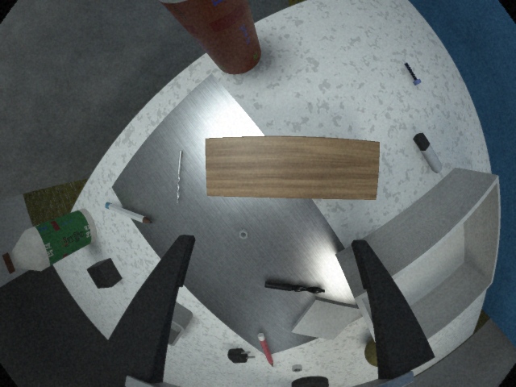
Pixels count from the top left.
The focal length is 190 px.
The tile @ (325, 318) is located 9 in from the end effector's fingertips.
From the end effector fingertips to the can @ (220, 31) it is 6 in.
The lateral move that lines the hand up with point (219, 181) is 2 in left.
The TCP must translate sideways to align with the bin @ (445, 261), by 11 in right.
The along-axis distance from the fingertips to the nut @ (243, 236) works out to 3 in.
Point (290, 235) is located 5 in from the end effector's fingertips.
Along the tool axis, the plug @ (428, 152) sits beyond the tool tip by 4 in.
